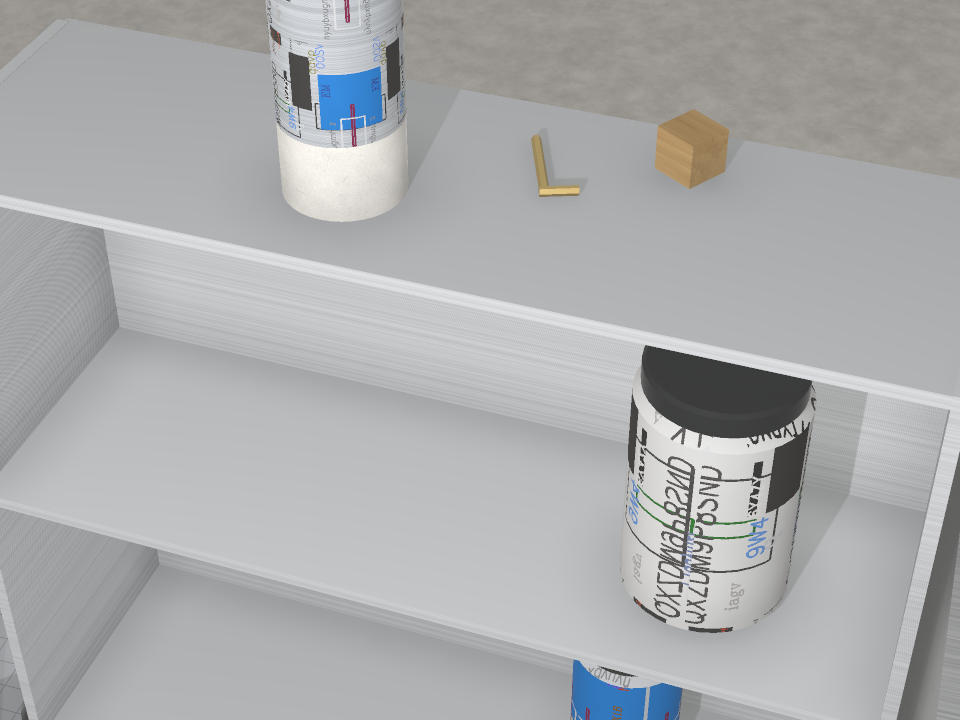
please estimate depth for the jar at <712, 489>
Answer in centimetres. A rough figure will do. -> The distance between the lens and the jar at <712, 489> is 82 centimetres.
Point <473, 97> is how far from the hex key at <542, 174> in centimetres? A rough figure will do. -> In the real scene, the hex key at <542, 174> and point <473, 97> are separated by 9 centimetres, point to point.
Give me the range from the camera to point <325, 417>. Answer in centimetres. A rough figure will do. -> The distance between the lens and point <325, 417> is 102 centimetres.
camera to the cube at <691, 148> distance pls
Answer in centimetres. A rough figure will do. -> Measured from the camera, the cube at <691, 148> is 81 centimetres away.
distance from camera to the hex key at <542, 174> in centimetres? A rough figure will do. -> Measured from the camera, the hex key at <542, 174> is 83 centimetres away.
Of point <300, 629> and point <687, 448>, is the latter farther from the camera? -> no
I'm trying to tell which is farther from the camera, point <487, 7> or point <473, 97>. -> Given point <487, 7> and point <473, 97>, the farther one from the lens is point <487, 7>.
